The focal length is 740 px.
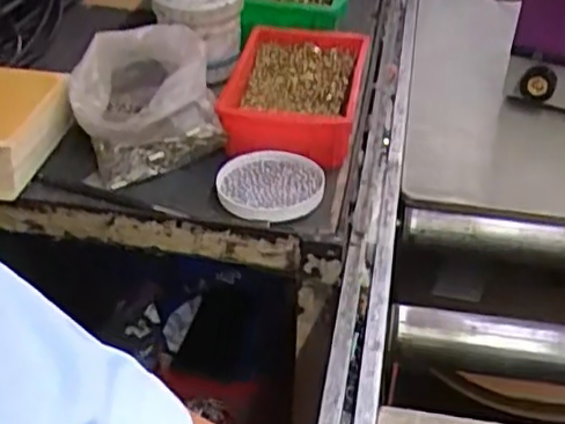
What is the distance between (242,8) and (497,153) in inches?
12.64

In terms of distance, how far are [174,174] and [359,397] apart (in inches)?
11.21

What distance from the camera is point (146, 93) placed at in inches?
29.44

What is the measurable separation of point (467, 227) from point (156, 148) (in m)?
0.304

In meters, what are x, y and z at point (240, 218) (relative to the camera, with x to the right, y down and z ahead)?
(-0.037, 0.006, 0.660)

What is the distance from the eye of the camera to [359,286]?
1.995ft

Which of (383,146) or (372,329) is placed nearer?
(372,329)

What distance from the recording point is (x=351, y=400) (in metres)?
0.535

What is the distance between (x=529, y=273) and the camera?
765mm

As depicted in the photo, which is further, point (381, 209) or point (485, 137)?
point (485, 137)

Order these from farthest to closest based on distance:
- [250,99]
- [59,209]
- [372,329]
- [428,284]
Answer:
[428,284], [250,99], [59,209], [372,329]

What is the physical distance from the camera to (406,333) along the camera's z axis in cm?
61.1

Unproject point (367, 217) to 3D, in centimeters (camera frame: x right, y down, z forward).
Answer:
(7.8, 0.5, 67.6)

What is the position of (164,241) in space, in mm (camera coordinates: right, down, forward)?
(-104, 26, 659)

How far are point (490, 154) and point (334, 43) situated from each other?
0.206m

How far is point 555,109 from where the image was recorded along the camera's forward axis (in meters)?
0.814

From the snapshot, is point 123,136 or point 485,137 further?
point 485,137

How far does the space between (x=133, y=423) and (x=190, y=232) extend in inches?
13.86

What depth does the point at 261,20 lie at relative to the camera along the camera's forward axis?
32.45 inches

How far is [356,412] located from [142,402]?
0.240m

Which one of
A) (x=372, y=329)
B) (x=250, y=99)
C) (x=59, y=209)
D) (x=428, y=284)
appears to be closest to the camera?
(x=372, y=329)

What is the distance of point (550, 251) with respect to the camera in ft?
2.331

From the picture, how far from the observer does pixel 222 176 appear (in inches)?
26.85
